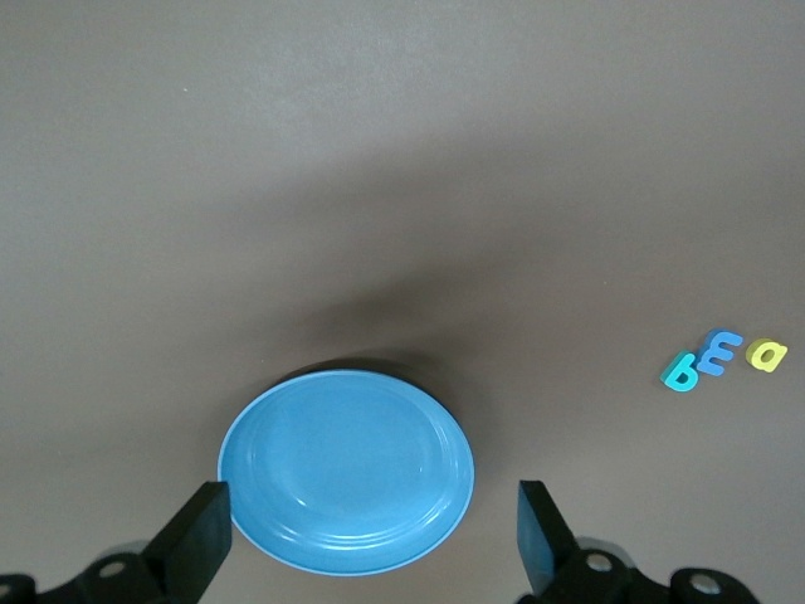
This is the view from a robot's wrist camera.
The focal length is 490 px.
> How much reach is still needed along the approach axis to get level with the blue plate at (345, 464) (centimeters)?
about 22.5 centimeters
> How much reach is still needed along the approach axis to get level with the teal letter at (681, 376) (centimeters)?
about 22.4 centimeters
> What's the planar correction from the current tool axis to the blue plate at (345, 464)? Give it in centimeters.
left by 4.0 centimeters, down by 8.6 centimeters
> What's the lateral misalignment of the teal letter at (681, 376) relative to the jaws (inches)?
right by 9.1 inches
